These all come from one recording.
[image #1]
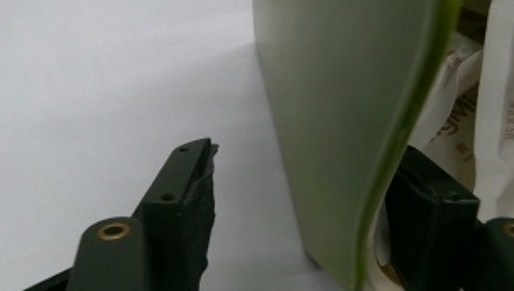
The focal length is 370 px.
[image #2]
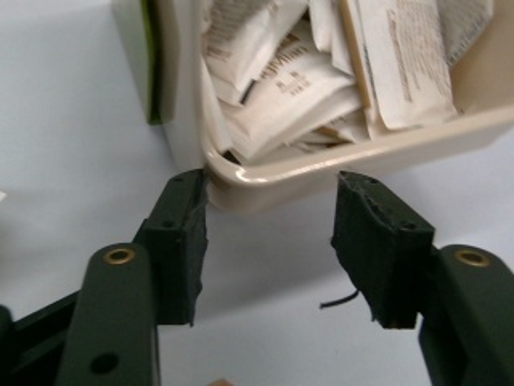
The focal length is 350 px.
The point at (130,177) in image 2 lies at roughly 0.161 m from the camera.
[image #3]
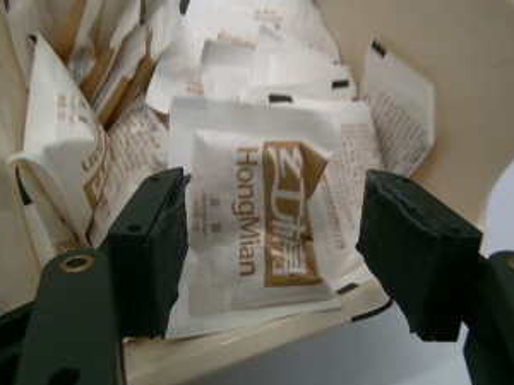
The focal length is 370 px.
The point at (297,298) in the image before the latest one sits 0.144 m from the camera.
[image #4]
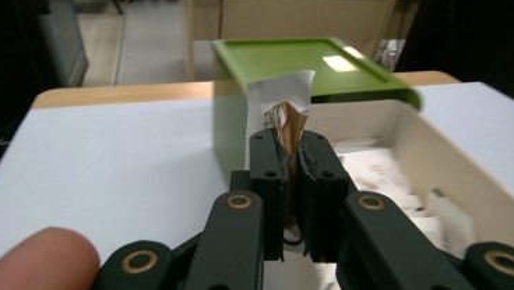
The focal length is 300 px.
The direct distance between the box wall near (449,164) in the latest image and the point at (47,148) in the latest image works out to 0.393 m.
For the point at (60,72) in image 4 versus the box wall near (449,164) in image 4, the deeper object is the point at (60,72) in image 4.
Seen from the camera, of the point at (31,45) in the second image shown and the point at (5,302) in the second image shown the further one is the point at (31,45) in the second image shown.
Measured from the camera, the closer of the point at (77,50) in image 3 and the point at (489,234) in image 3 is the point at (77,50) in image 3.
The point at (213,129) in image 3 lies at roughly 0.108 m from the camera.
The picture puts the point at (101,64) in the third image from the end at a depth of 0.198 m.
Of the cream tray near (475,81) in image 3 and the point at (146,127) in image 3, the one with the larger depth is the point at (146,127) in image 3.
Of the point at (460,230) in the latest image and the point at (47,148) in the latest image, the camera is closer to the point at (460,230) in the latest image.
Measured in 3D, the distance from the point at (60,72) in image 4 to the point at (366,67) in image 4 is 1.490 m.
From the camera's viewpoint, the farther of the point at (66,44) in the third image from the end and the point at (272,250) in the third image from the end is the point at (66,44) in the third image from the end.
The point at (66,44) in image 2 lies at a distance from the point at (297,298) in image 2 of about 0.196 m.
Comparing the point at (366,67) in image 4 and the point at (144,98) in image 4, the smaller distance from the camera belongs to the point at (366,67) in image 4.
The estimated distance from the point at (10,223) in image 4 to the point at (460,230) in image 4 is 0.356 m.
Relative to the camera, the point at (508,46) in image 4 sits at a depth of 1.074 m.
